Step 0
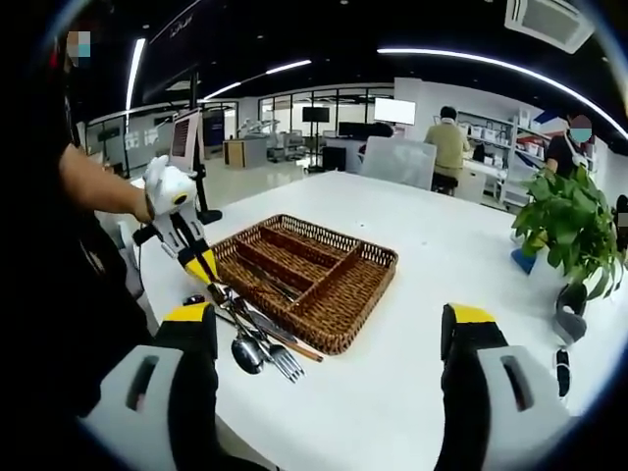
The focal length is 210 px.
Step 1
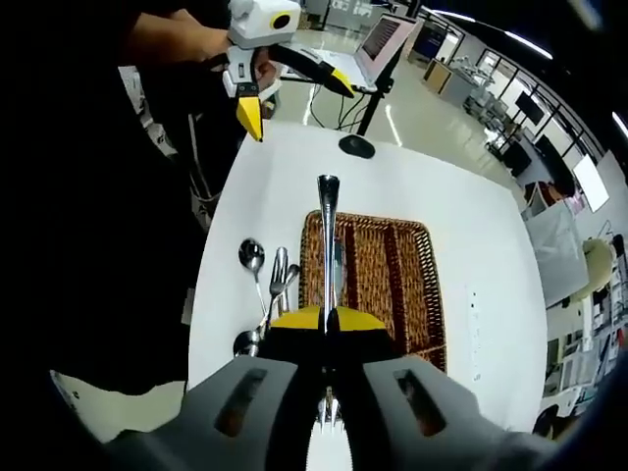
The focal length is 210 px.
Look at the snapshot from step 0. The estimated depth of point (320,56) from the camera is 3639 mm.
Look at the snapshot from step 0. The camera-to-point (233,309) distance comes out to 318 mm.
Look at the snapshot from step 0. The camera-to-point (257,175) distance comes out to 4466 mm.
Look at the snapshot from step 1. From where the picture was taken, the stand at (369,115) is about 727 mm away.
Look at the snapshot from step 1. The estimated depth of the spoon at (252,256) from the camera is 337 mm.
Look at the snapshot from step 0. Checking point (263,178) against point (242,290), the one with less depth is point (242,290).
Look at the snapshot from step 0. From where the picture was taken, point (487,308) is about 301 mm away.
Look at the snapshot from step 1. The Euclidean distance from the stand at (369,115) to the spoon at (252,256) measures 678 mm.
